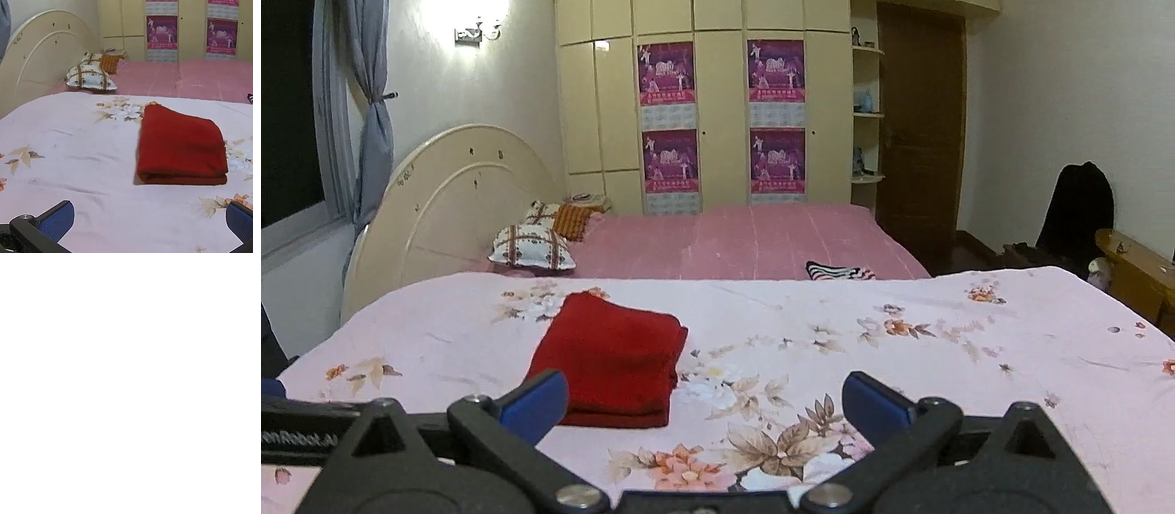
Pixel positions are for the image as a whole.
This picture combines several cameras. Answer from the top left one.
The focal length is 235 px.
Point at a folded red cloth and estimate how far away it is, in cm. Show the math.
Position in the image: (180, 149)
Endpoints: (137, 143), (225, 144)
Apparent size = √((225 − 137)² + (144 − 143)²) = 88 px
Physical size ≈ 22.7 cm
Distance from the camera = focal length × physical size / apparent size = 235 × 22.7 / 88 = 60.6 cm
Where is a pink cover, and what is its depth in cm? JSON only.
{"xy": [197, 79], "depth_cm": 171.0}
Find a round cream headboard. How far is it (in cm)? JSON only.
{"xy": [39, 57], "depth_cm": 150.2}
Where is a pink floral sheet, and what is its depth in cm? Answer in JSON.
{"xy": [58, 150], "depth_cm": 64.4}
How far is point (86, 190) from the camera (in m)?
0.520
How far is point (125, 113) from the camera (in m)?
0.814
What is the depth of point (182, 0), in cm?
233.8
